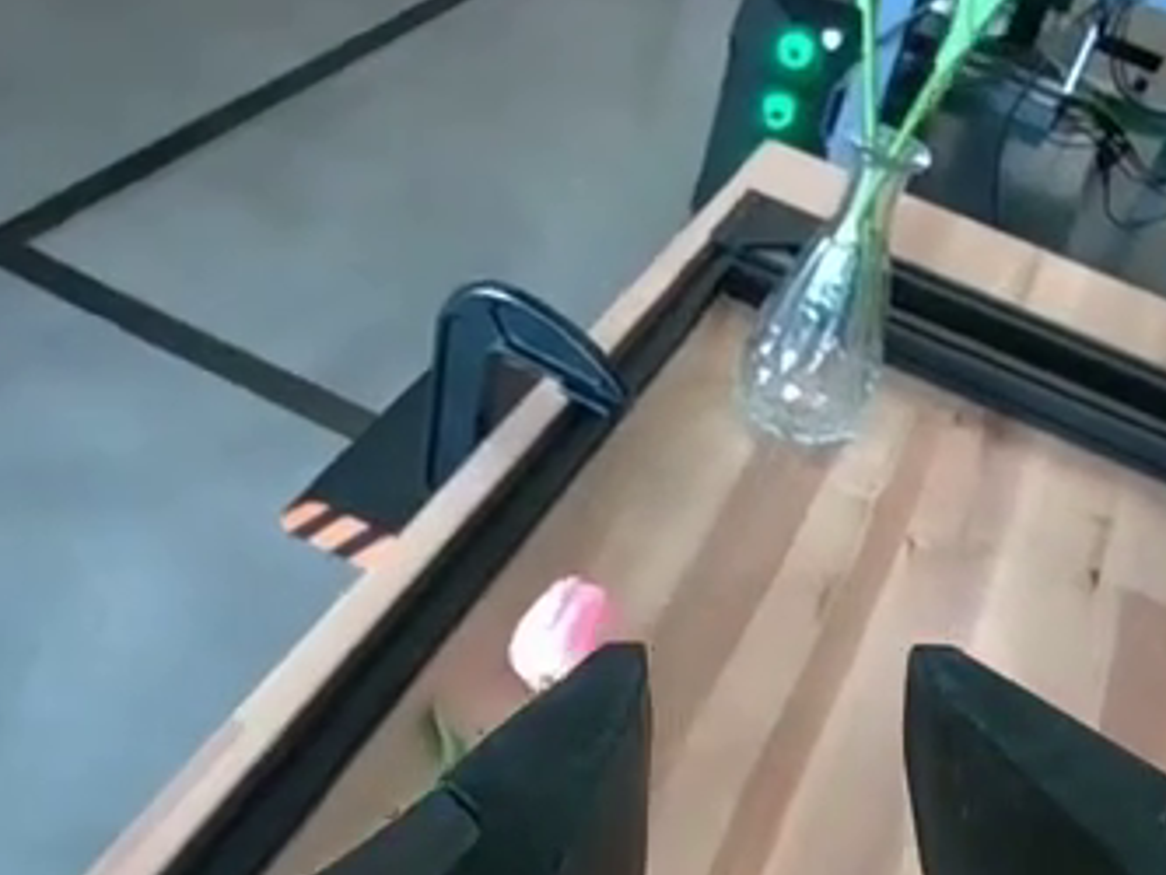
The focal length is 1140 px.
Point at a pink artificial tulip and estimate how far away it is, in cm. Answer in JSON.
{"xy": [558, 631], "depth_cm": 40.8}
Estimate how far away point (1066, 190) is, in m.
2.546
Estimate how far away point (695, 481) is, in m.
0.516
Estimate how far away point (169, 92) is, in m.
2.309
